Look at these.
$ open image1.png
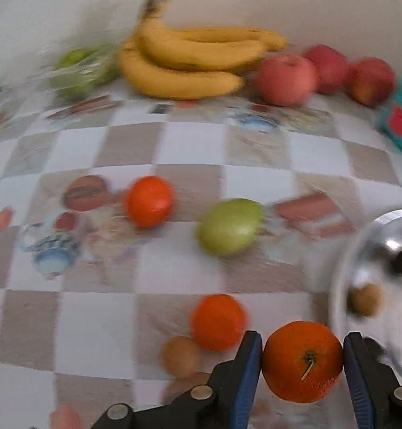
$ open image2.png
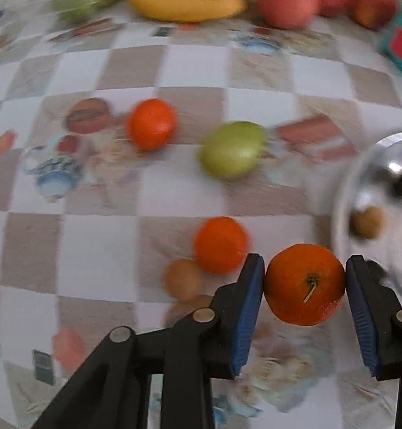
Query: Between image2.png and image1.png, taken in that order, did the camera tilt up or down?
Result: up
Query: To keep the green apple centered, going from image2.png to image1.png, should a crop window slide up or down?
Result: down
